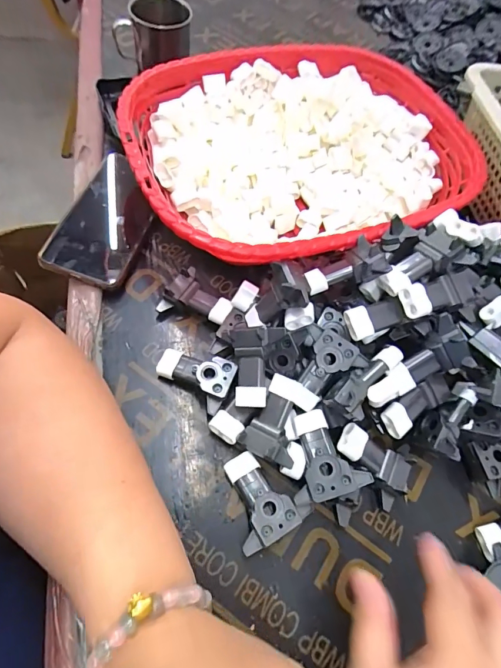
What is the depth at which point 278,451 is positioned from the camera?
0.31m

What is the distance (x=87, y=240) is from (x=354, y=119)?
32.5 cm

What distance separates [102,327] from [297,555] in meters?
0.25

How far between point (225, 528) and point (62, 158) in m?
1.47

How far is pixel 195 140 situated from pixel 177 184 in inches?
2.65

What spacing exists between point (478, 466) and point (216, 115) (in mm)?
425

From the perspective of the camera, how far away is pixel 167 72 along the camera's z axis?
1.324ft

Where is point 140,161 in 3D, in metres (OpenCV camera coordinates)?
(-0.097, -0.152, 0.352)

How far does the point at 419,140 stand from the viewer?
17.88 inches

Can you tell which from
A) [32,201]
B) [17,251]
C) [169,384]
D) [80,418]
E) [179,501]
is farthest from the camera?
[32,201]

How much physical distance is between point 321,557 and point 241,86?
462 mm

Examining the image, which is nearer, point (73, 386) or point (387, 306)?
point (73, 386)

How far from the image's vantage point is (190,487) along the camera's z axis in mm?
314

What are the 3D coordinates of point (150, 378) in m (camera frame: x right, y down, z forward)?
(-0.087, 0.039, 0.350)

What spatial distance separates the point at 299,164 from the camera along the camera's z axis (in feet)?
1.49

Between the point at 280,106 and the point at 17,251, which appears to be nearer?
the point at 280,106

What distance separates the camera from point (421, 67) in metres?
0.62

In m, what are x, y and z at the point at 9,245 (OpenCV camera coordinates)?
(-0.371, -0.136, 0.612)

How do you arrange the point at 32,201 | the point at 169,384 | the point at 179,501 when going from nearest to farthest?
the point at 179,501 → the point at 169,384 → the point at 32,201

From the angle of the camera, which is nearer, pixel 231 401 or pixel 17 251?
pixel 231 401

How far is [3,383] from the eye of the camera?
25.3cm

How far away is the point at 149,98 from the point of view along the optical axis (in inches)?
16.10

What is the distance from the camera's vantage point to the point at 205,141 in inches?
16.65
